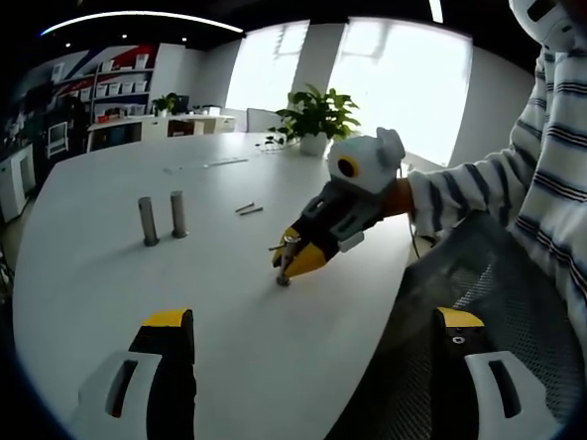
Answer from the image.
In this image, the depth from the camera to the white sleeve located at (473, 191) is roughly twenty-two centimetres.
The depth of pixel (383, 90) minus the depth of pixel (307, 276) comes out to one hundred seventy-nine centimetres.
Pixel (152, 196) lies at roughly thirty-six centimetres from the camera.
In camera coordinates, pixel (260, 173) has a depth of fifty-nine centimetres.
